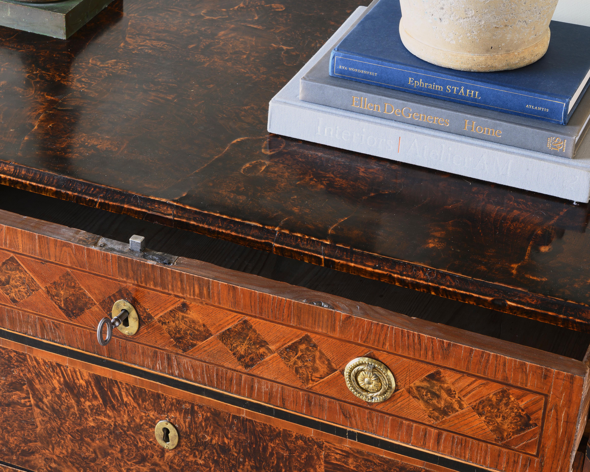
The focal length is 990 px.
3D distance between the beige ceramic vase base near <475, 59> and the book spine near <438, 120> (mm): 68
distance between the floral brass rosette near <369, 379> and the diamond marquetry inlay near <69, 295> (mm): 310
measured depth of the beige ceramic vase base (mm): 963
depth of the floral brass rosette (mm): 913
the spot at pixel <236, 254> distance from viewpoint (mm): 1041
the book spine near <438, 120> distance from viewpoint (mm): 969
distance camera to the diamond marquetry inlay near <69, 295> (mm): 988
